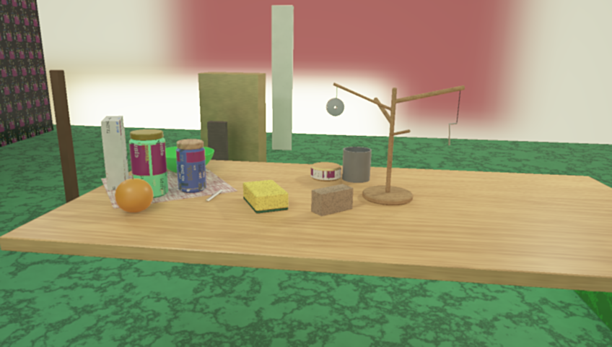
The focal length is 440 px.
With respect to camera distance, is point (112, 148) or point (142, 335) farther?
point (142, 335)

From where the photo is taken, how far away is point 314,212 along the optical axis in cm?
95.3

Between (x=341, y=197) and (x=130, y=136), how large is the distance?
0.495 meters

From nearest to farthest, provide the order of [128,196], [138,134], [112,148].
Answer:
[128,196] → [138,134] → [112,148]

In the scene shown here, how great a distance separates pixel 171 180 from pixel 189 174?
149 millimetres

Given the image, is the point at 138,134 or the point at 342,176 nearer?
the point at 138,134

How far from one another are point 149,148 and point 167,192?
4.75 inches

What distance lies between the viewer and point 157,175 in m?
1.016

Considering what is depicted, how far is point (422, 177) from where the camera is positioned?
1256 mm

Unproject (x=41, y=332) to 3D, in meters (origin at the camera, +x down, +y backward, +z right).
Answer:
(0.550, -1.520, -0.914)

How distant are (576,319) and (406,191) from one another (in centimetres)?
108.5

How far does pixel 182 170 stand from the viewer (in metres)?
1.052

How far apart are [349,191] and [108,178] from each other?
588mm

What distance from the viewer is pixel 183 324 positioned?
1583mm

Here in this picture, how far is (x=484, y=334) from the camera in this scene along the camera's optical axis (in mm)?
1555

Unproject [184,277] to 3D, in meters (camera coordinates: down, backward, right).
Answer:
(0.453, -1.910, -0.528)

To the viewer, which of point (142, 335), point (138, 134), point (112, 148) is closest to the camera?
point (138, 134)

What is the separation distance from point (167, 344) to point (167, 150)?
0.662 meters

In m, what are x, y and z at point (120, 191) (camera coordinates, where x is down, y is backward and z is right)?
(0.036, -0.907, -0.383)

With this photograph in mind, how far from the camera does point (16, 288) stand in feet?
5.921

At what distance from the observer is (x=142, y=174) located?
3.291 feet

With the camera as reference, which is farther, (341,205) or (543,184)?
(543,184)

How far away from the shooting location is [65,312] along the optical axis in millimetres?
1640
